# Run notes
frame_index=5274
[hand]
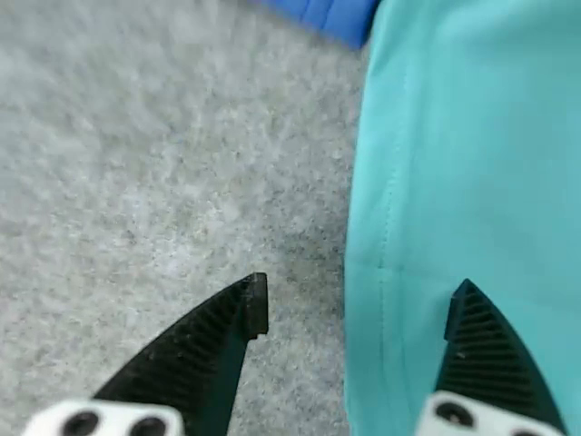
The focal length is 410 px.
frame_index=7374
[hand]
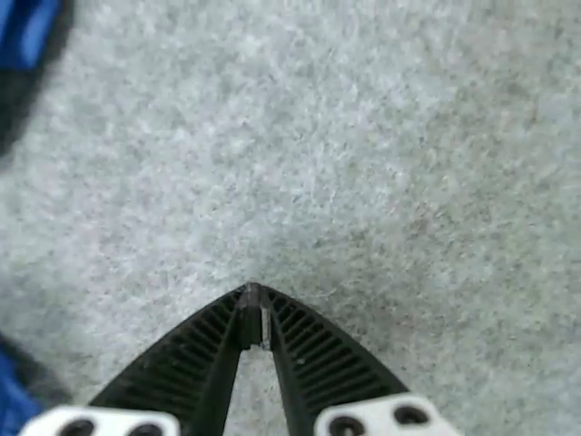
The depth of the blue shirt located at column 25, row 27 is 9.2 cm.
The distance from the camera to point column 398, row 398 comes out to 7.6 cm.
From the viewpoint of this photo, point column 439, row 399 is 13.3 cm away.
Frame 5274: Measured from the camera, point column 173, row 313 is 14.3 cm away.
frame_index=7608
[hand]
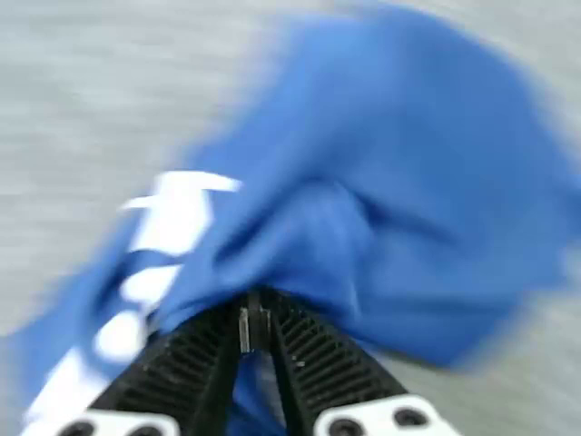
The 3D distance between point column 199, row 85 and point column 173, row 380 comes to 11.0 cm.
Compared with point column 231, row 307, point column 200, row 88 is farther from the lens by 4.1 cm.
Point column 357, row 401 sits 8.0 cm from the camera.
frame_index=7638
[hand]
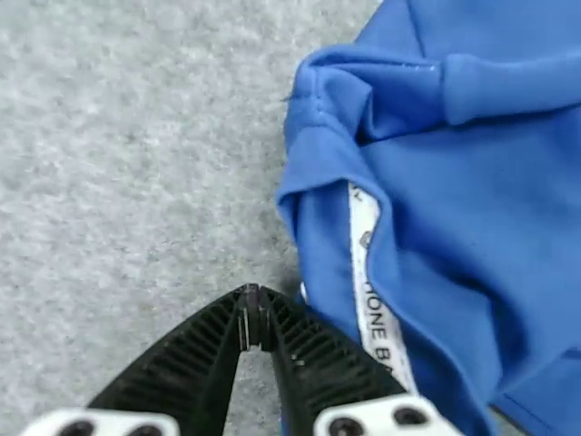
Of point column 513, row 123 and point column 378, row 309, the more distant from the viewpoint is point column 513, row 123.
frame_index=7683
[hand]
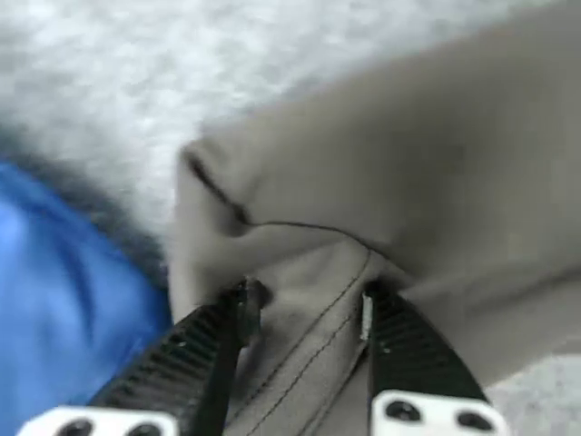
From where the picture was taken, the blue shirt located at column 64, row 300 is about 12.0 cm away.
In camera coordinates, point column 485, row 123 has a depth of 10.3 cm.
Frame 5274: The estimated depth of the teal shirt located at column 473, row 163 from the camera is 12.8 cm.
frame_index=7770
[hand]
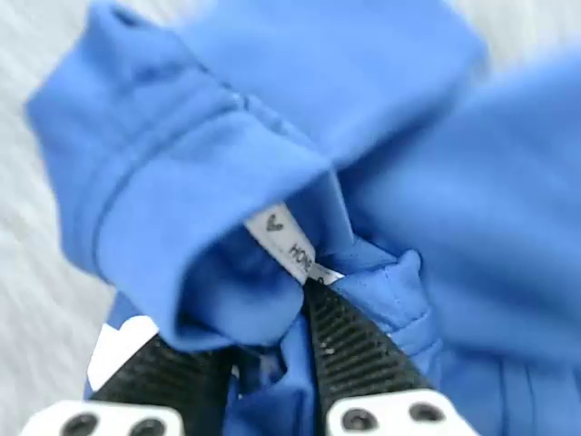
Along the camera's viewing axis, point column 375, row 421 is 7.1 cm out.
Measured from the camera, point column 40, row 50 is 14.2 cm away.
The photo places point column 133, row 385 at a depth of 8.2 cm.
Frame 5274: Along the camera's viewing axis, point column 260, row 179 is 13.1 cm out.
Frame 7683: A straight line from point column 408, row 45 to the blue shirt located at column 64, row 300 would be 11.4 cm long.
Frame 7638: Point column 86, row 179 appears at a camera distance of 15.9 cm.
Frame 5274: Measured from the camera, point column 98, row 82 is 12.5 cm away.
